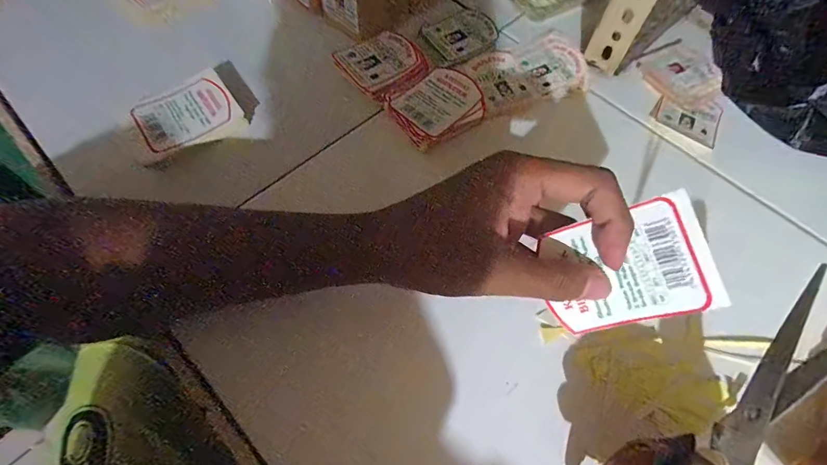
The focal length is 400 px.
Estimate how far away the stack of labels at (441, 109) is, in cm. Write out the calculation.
Edges: (404, 132), (476, 83)
True size ≈ 7.3 cm
Size in pixels = √((476 − 404)² + (132 − 83)²) = 87 px
Distance from the camera = focal length × true size ÷ size in pixels = 400 × 7.3 ÷ 87 = 33.6 cm
